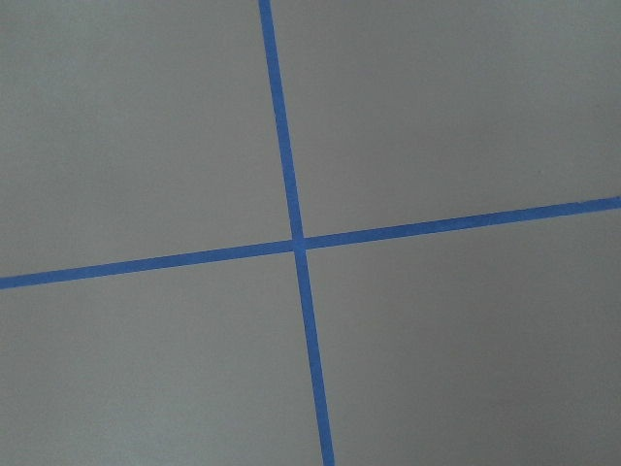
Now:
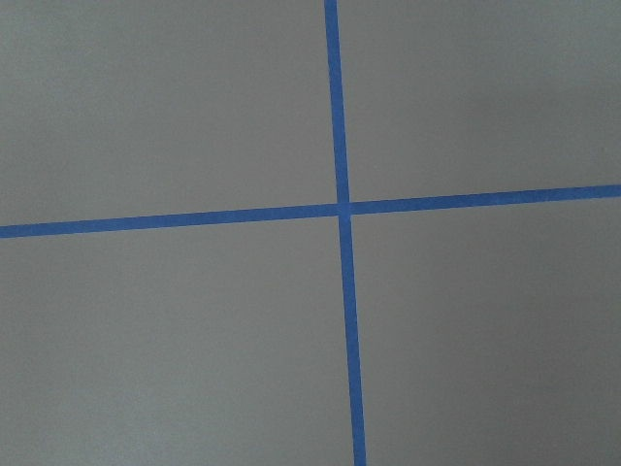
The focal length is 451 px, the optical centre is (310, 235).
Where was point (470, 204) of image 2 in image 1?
[416, 232]
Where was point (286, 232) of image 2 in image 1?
[248, 269]
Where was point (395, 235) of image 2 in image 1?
[348, 265]
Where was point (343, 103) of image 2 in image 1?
[291, 147]
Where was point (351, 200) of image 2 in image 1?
[305, 236]
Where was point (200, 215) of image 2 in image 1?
[168, 258]
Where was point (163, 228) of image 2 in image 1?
[136, 272]
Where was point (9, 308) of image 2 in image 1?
[5, 352]
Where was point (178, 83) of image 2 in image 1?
[140, 139]
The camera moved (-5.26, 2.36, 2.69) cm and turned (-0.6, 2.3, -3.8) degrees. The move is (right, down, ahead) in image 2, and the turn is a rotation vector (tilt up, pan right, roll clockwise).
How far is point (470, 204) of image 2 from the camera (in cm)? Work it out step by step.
Match in image 1: (416, 232)
Lens distortion: small
Corrected for the turn = (416, 232) rotated by (0.6, -2.3, 3.8) degrees = (397, 234)
Disparity in x = 397 − 470 = -73 px
Pixels from centre = 397 − 310 = 87 px
Depth = (focal length × move right − pixels from centre × move ahead) / disparity = (451 × (-5.26) − 87 × 2.69) / (-73) = (-2372.26 − 234.03) / (-73) = -2606.29 / (-73) = 35.7 cm
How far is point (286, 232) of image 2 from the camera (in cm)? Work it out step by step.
Match in image 1: (248, 269)
Lens distortion: small
Corrected for the turn = (248, 269) rotated by (0.6, -2.3, 3.8) degrees = (228, 260)
Disparity in x = 228 − 286 = -58 px
Pixels from centre = 228 − 310 = -82 px
Depth = (focal length × move right − pixels from centre × move ahead) / disparity = (451 × (-5.26) − (-82) × 2.69) / (-58) = (-2372.26 − (-220.58)) / (-58) = -2151.68 / (-58) = 37.1 cm
